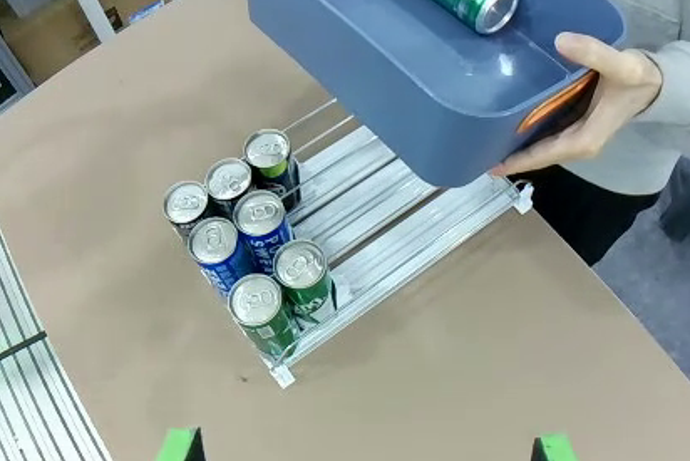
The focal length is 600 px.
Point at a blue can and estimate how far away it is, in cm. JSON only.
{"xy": [260, 213], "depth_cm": 59.6}
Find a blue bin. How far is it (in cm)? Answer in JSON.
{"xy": [416, 86], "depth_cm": 37.8}
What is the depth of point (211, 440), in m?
0.651
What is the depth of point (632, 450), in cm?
61.5
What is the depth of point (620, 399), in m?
0.638
